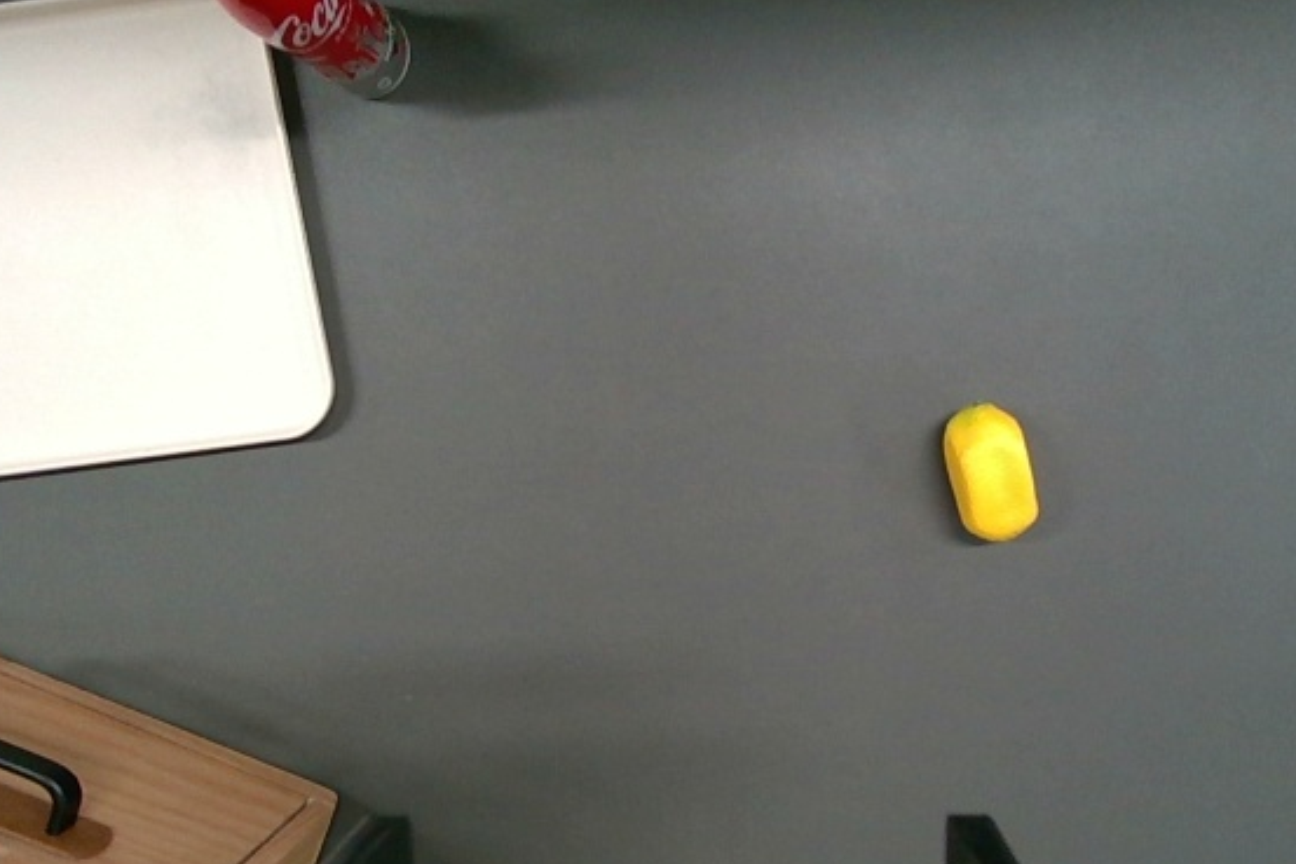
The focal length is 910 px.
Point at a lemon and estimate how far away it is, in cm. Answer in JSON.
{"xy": [994, 474], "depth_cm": 51.4}
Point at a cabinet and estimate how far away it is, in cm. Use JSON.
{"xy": [106, 860], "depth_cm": 47.6}
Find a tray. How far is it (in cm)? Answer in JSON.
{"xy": [130, 242], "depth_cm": 54.4}
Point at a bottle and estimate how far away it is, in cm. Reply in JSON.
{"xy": [305, 12], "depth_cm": 41.4}
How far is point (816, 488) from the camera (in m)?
0.562
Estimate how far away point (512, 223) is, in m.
0.539
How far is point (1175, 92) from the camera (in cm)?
52.1
